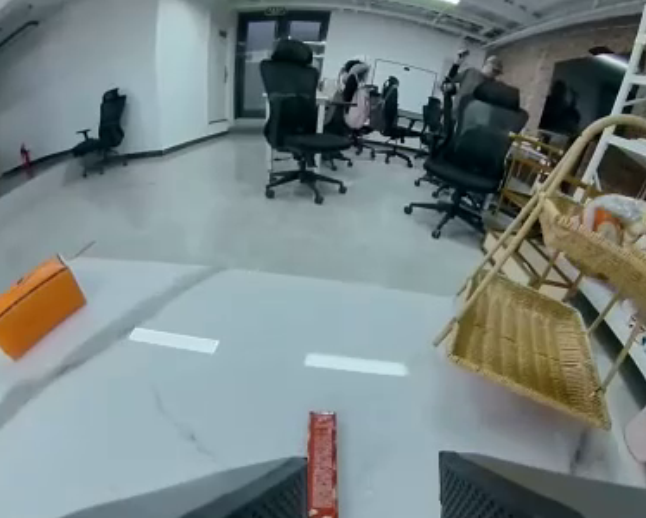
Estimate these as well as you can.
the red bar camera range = 6.6 inches
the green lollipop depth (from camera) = Not visible
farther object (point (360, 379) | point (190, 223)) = Point (190, 223)
